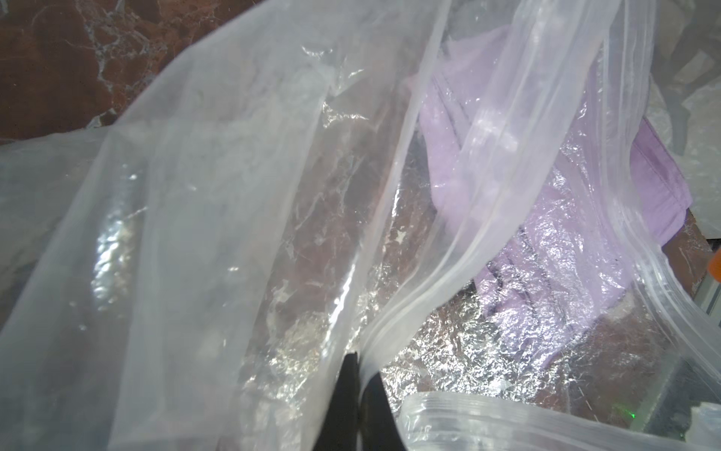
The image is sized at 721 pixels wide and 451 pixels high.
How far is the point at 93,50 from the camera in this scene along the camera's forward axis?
0.164 m

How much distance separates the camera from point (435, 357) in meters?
0.189

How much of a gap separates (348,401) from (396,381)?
0.445 feet

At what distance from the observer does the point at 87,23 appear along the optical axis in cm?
16.5

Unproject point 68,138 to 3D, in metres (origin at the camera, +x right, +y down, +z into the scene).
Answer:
(-0.180, -0.049, 0.156)

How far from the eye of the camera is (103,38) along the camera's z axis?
0.167 meters

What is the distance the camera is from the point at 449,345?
0.188 meters

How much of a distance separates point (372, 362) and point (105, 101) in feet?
0.721

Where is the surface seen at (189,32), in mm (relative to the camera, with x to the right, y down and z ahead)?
(-124, -131, 183)

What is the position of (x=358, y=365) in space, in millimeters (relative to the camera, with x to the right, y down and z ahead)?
(0, 45, 86)

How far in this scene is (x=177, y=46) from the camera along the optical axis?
0.180 m

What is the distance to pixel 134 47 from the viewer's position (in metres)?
0.172

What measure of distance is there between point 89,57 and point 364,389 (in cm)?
24.6

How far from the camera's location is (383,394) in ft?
0.240

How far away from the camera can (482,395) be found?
188 millimetres

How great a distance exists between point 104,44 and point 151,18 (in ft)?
0.113
